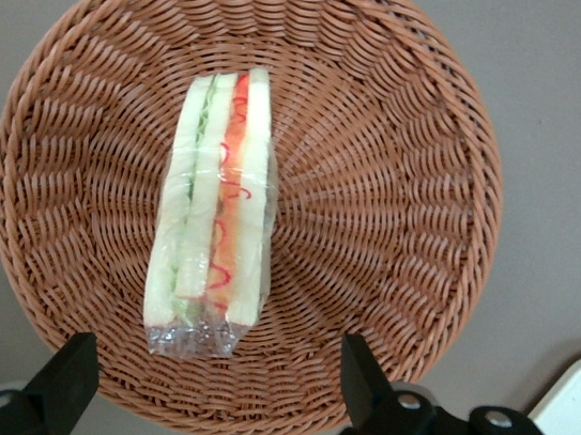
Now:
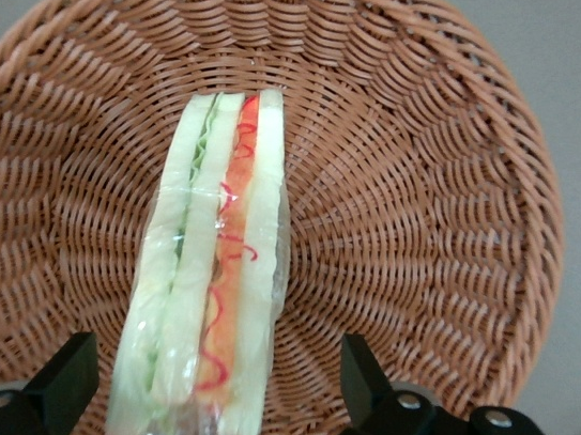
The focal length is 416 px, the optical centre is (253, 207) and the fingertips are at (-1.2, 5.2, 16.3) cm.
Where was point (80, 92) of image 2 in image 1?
[103, 80]
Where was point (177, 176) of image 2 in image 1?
[185, 140]
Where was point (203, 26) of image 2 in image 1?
[201, 19]
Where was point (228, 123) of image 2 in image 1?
[225, 97]
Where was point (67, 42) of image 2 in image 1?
[93, 39]
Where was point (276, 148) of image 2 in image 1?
[264, 114]
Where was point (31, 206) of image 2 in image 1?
[67, 178]
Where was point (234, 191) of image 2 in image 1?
[231, 148]
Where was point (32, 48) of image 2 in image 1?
[66, 45]
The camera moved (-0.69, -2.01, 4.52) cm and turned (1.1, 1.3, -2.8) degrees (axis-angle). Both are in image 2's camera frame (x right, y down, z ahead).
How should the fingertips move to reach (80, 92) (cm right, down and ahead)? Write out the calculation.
Match in image 1: (103, 80)
Lens distortion: small
Without the rotation = (103, 80) rotated by (-1.1, -1.3, 2.8) degrees = (99, 80)
Parallax in x = 99 - 80 = 19 px
Pixels from centre = 99 - 253 = -154 px
Depth = (focal length * move right - pixels from centre * move ahead) / parallax = (416 * (-0.69) - (-154) * 4.52) / 19 = (-287.04 - (-696.08)) / 19 = 409.04 / 19 = 21.5 cm
Right of the camera = (x - centre x) * depth / focal length = (80 - 253) * 21.5 / 416 = -8.9 cm
Down from the camera = (y - centre y) * depth / focal length = (92 - 207) * 21.5 / 416 = -5.9 cm
From the fingertips = (right, down, depth) - fingertips = (-8.9, -5.9, 21.5) - (-1.2, 5.2, 16.3) = (-7.7, -11.1, 5.2) cm
Is that point where the fingertips would close? no
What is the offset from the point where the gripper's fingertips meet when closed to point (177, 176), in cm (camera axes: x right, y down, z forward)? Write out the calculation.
Match in image 1: (185, 140)
Lens distortion: small
Without the rotation = (185, 140) rotated by (-1.1, -1.3, 2.8) degrees = (179, 144)
Parallax in y = 144 - 176 = -32 px
Pixels from centre = 144 - 207 = -63 px
Depth = (focal length * move down - pixels from centre * move ahead) / parallax = (416 * (-2.01) - (-63) * 4.52) / (-32) = (-836.16 - (-284.76)) / (-32) = -551.4 / (-32) = 17.2 cm
Right of the camera = (x - centre x) * depth / focal length = (177 - 253) * 17.2 / 416 = -3.1 cm
Down from the camera = (y - centre y) * depth / focal length = (176 - 207) * 17.2 / 416 = -1.3 cm
From the fingertips = (right, down, depth) - fingertips = (-3.1, -1.3, 17.2) - (-1.2, 5.2, 16.3) = (-1.9, -6.5, 0.9) cm
Is that point where the fingertips would close? no
